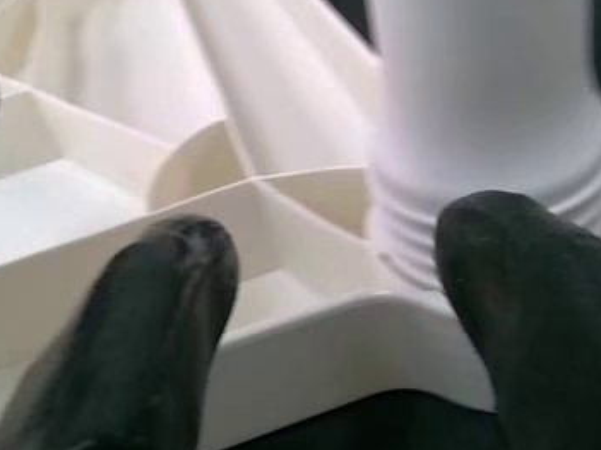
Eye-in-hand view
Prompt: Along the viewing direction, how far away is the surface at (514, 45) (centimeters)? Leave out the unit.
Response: 11.2

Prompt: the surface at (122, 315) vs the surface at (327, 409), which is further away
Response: surface at (327, 409)

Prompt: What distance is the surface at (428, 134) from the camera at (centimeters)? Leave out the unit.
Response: 12.5

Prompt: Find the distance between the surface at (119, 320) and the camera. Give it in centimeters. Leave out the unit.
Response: 6.9

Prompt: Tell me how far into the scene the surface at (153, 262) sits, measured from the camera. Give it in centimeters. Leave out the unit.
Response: 7.9

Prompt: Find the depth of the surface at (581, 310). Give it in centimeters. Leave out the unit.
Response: 6.9

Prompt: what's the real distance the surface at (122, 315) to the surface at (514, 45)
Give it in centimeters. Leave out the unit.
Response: 7.8

